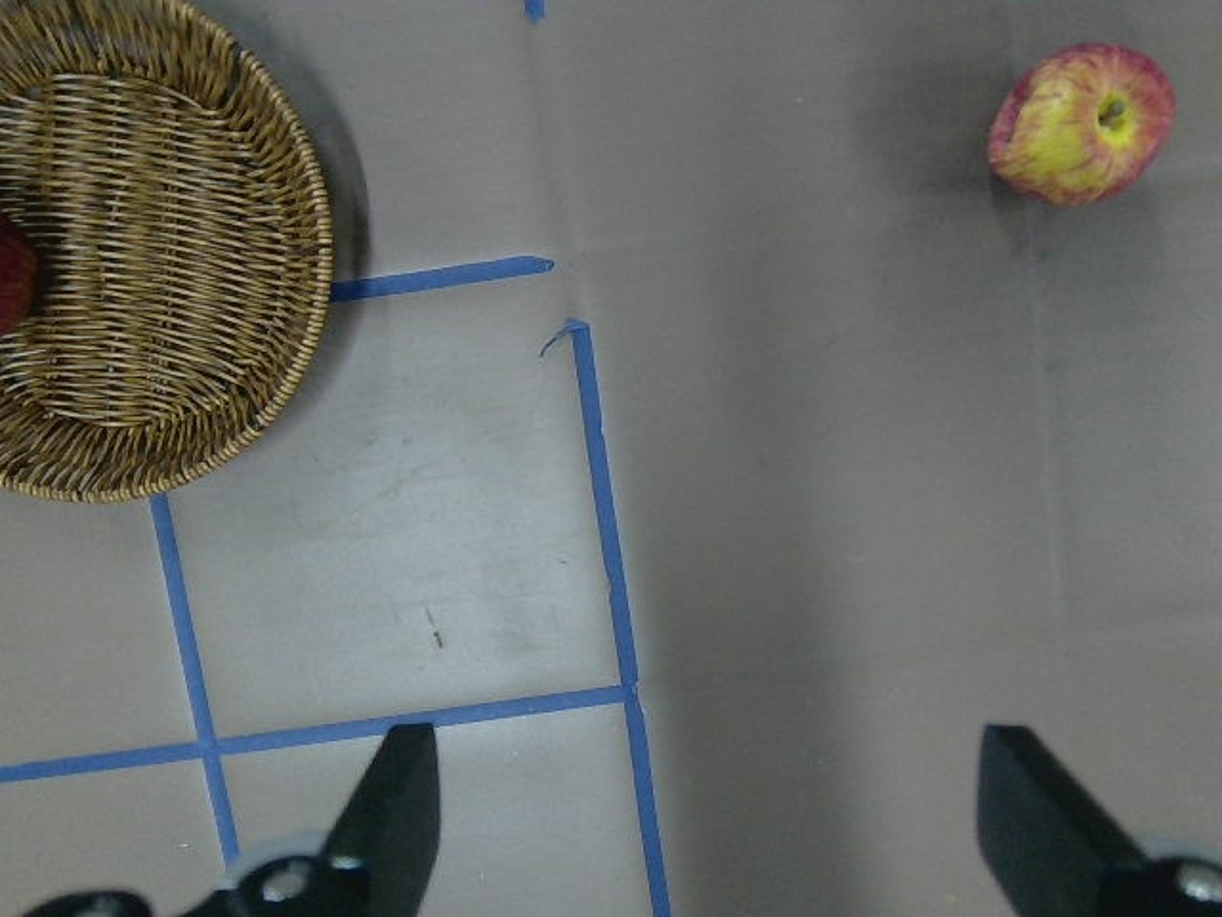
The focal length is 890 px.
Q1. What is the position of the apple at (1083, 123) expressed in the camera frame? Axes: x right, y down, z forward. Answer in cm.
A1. (20.2, -14.8, 39.3)

